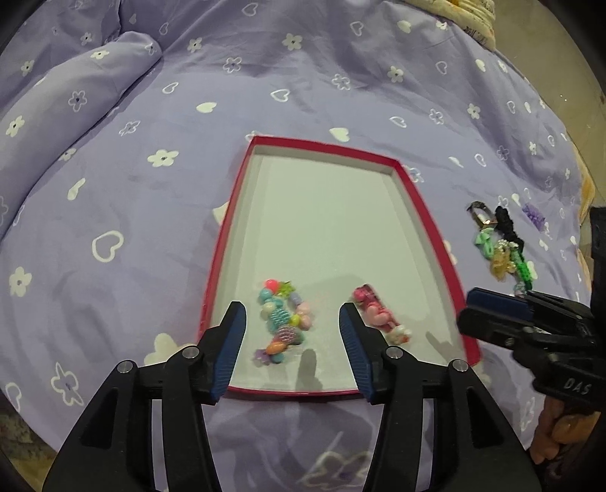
1. Say whether the purple bedspread located at column 152, row 189 is located less than 10 cm from the camera that shot this. Reply YES or NO.
NO
2. Calculate the distance from the purple bedspread located at column 152, row 189 to the red tray located at column 424, row 212. No need to be exact.
approx. 32 cm
3. What's the depth to the red tray located at column 424, row 212? No need to be exact.
approx. 24 cm
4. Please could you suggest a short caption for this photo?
Gripper reaching over colorful trinkets on a bed
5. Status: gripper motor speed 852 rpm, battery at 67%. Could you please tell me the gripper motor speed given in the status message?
The gripper motor speed is 852 rpm.
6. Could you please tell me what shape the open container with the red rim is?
Roughly rectangular
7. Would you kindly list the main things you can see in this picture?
There is a patterned purple bedspread, a red-rimmed white tray, some colorful beaded accessories, a small pile of assorted items and black gripper parts.
